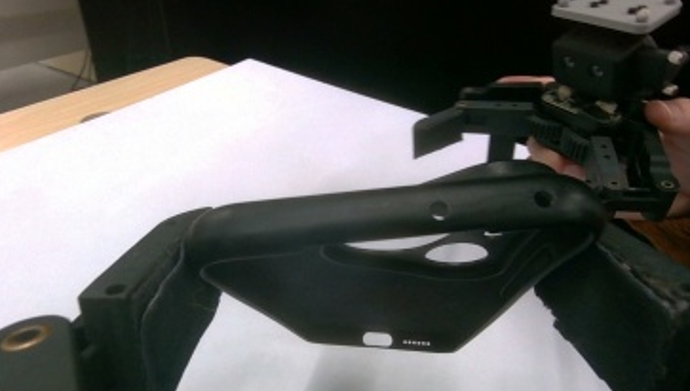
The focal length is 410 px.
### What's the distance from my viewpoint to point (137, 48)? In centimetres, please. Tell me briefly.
The depth of point (137, 48) is 136.6 centimetres.

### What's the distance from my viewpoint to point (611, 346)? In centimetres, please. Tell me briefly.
The depth of point (611, 346) is 7.8 centimetres.

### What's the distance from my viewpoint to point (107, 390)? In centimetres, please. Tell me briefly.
The depth of point (107, 390) is 6.7 centimetres.

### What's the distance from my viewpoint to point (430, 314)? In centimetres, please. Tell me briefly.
The depth of point (430, 314) is 9.7 centimetres.

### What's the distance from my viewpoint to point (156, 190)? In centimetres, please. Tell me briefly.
The depth of point (156, 190) is 33.7 centimetres.

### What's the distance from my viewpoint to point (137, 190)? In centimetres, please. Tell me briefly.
The depth of point (137, 190) is 33.2 centimetres.

